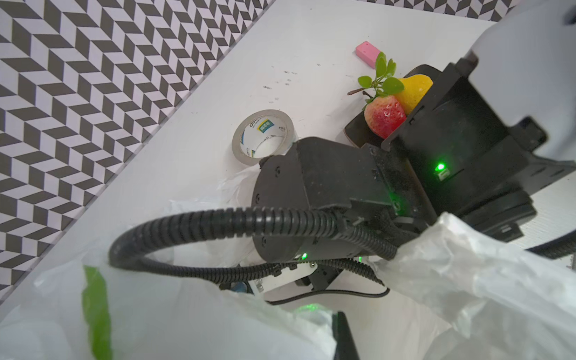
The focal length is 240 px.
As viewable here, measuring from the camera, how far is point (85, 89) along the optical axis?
460mm

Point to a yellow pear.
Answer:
(415, 90)

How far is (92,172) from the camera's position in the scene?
0.502 m

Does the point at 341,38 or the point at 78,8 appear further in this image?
the point at 341,38

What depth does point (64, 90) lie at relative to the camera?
441 mm

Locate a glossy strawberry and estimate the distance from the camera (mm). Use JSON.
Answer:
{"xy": [383, 120], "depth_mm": 322}

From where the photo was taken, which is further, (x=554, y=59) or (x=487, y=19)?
(x=487, y=19)

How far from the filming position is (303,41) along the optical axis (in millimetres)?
543

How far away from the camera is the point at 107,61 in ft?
1.540

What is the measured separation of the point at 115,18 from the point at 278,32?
1.036 feet

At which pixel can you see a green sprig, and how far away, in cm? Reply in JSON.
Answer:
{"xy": [379, 77], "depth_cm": 34.1}

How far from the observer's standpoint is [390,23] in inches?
19.53

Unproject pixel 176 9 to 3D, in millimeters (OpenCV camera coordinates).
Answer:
(-224, -328, 523)

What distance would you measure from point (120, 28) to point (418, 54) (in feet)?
1.818

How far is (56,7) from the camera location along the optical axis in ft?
1.343

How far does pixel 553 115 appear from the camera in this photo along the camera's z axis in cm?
7.2

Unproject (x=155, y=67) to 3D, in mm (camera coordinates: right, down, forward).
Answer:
(-268, -217, 528)

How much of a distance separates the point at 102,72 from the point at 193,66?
174 millimetres

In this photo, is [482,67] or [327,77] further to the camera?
[327,77]

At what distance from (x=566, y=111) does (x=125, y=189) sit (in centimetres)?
56.4
